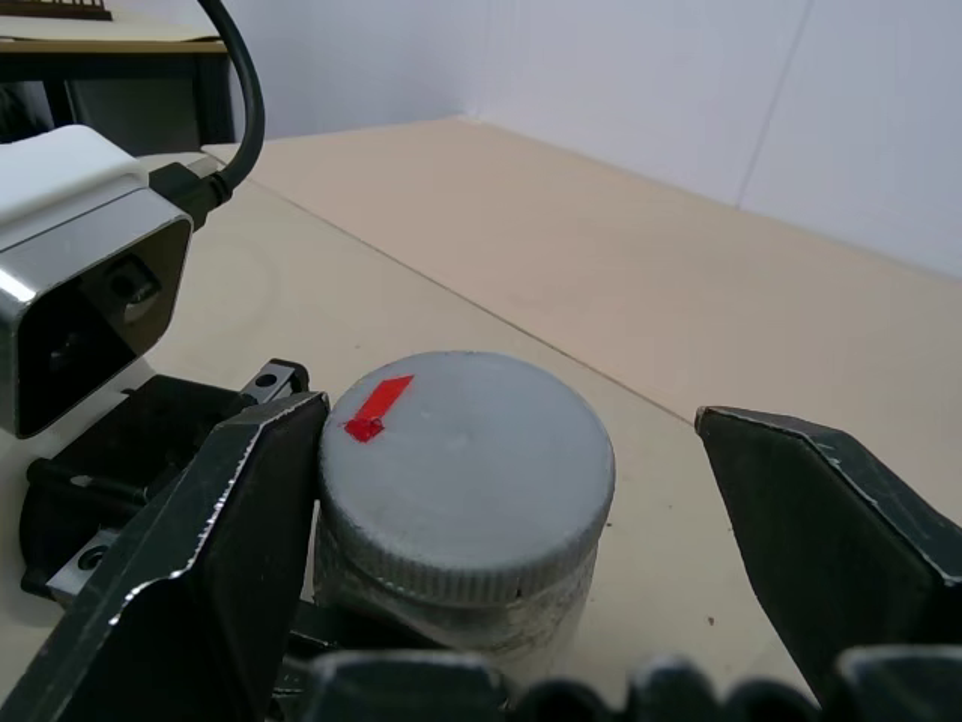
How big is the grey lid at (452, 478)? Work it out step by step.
Physical size ~ 4.4 cm
Edges: (323, 478), (614, 478)
Size in pixels = 614 - 323 = 291 px
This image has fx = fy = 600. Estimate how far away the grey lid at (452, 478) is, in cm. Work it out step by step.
Distance from the camera = focal length * physical size / size in pixels = 600 * 4.4 / 291 = 9.1 cm
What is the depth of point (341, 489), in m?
0.084
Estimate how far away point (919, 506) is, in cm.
6.3
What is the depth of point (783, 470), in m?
0.077
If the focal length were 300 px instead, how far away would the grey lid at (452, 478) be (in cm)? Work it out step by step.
Distance from the camera = focal length * physical size / size in pixels = 300 * 4.4 / 291 = 4.5 cm
